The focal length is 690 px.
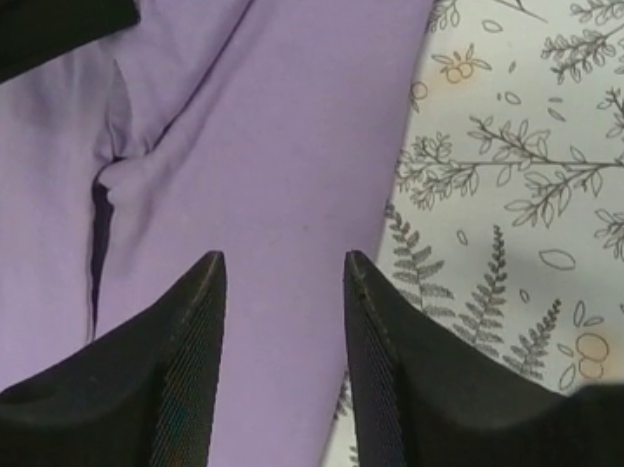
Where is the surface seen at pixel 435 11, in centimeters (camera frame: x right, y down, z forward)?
(4.0, -7.3, 21.9)

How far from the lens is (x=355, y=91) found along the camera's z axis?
0.23 metres

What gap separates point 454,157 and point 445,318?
0.05 m

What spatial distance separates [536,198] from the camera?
0.21 meters

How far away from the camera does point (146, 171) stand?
0.898 ft

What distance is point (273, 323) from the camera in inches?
10.01

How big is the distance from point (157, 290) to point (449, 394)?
0.723ft

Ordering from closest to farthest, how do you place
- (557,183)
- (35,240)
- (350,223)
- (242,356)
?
1. (557,183)
2. (350,223)
3. (242,356)
4. (35,240)

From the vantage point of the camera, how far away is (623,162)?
0.20 m

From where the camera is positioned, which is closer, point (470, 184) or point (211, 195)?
point (470, 184)

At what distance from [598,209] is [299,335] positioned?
0.11 meters

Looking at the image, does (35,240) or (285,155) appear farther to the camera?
(35,240)

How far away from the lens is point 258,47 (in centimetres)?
24.9

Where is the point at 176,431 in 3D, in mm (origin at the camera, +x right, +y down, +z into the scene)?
(-17, 25, 87)

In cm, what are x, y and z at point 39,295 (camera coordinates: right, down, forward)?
(-12.8, 2.9, 31.8)

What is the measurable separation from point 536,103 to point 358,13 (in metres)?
0.07

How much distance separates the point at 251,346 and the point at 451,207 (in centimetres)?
9.3

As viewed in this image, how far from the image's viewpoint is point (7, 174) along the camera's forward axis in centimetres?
32.0

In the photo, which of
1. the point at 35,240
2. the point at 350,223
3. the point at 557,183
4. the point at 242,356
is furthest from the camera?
the point at 35,240

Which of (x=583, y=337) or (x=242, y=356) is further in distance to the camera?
(x=242, y=356)

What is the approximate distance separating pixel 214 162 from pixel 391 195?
7.2cm

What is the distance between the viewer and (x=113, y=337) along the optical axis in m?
0.10

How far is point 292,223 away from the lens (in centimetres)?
24.7
